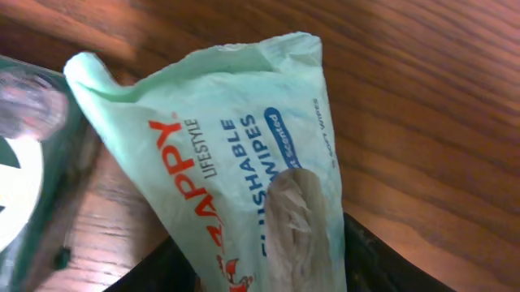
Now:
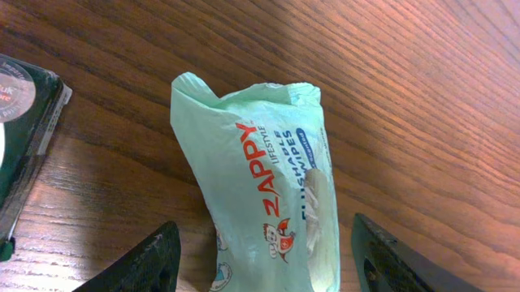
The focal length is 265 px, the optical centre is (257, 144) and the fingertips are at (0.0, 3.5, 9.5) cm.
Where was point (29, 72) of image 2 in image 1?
[57, 81]
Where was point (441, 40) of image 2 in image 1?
out of view
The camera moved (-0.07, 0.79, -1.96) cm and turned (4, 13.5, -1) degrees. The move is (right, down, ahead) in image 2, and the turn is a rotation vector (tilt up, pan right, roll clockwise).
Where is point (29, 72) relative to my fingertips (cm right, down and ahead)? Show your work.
Same point in image 1: (57, 81)
Lens distortion: small
Corrected for the turn = (57, 81) rotated by (-4, -13.5, 1) degrees = (-58, 82)
Parallax in x = -58 − 29 = -87 px
Pixels from centre = -58 − 257 = -315 px
Depth = (focal length × move right − pixels from centre × move ahead) / parallax = (265 × (-0.07) − (-315) × (-1.96)) / (-87) = (-18.55 − 617.4) / (-87) = -635.95 / (-87) = 7.3 cm
Right of the camera = (x − centre x) × depth / focal length = (29 − 257) × 7.3 / 265 = -6.3 cm
Down from the camera = (y − centre y) × depth / focal length = (72 − 144) × 7.3 / 265 = -2.0 cm
Offset = (right, down, depth) − fingertips = (-6.3, -2.0, 7.3) − (0.0, 3.5, 9.5) = (-6.3, -5.5, -2.2) cm
If I closed now, would that point be between the fingertips? no
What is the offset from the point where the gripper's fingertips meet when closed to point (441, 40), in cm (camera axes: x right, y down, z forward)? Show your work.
Same point in image 1: out of view, so can't triangulate
Depth by eye ≈ 19.9 cm
Right of the camera ≈ 14.0 cm
Down from the camera ≈ -8.0 cm
Offset = (right, down, depth) − fingertips = (14.0, -8.0, 19.9) − (0.0, 3.5, 9.5) = (14.0, -11.5, 10.4) cm
If I closed now, would that point be between the fingertips? no
